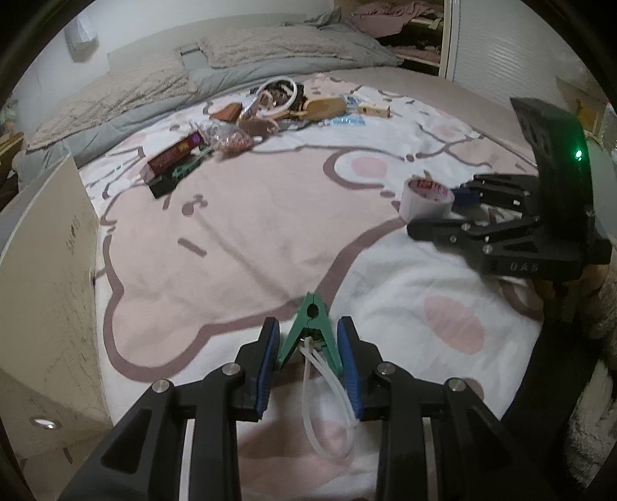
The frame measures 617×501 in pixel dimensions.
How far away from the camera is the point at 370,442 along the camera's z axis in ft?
0.298

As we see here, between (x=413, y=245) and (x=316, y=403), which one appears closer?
(x=316, y=403)

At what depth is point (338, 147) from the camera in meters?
0.274

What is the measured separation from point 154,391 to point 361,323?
111 millimetres

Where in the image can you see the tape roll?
(426, 197)

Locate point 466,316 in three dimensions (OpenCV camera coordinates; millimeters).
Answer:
(101, 33, 123)

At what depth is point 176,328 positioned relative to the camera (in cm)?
13.5

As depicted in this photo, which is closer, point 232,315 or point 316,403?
point 316,403

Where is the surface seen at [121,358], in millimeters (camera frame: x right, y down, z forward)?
(-128, 65, 117)

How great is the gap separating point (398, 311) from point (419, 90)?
0.840 m

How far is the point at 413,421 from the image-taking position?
5.2 centimetres

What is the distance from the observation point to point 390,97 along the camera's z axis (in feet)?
1.397

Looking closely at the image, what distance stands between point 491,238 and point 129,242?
30.9 centimetres

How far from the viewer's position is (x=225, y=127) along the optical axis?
11.17 inches

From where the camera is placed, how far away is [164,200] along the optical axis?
0.759 feet

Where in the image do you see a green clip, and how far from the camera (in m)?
(311, 328), 0.119 m

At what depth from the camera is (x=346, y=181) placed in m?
0.222

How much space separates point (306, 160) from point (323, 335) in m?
0.210
